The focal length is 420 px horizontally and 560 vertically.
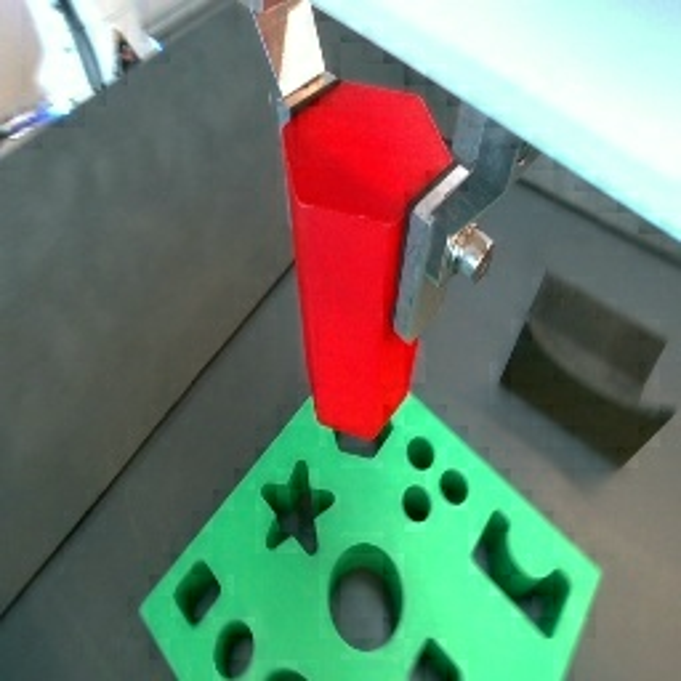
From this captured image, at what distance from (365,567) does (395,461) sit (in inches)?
2.64

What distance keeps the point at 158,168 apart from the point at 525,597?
1.366ft

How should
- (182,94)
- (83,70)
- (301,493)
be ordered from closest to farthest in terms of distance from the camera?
(301,493) < (182,94) < (83,70)

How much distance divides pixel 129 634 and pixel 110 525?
0.07 meters

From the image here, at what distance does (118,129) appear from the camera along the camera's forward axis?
1.181 feet

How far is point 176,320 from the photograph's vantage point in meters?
0.40

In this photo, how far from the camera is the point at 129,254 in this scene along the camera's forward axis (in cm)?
36.8

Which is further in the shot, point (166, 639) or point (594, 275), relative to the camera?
point (594, 275)

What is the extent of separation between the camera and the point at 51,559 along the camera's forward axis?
339 millimetres

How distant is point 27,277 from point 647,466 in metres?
0.54

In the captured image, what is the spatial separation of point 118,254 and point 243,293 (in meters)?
0.12

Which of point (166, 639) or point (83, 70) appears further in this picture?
point (83, 70)

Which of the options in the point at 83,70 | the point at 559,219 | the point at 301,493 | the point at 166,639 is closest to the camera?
the point at 166,639

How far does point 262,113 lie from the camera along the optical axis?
0.45 meters

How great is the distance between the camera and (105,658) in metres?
0.31

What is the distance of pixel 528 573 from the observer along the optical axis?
0.945ft

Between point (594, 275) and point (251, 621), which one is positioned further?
point (594, 275)

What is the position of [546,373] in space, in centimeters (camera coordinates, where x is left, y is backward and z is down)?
(-19.2, -37.1, 2.0)

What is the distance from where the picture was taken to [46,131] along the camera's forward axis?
1.070ft

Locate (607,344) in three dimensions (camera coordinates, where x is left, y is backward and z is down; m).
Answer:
(-0.277, -0.416, 0.001)

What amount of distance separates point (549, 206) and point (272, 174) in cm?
35.5

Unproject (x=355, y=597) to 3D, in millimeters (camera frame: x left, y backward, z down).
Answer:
(-17, -320, 147)

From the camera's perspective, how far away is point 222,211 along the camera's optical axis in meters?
0.42
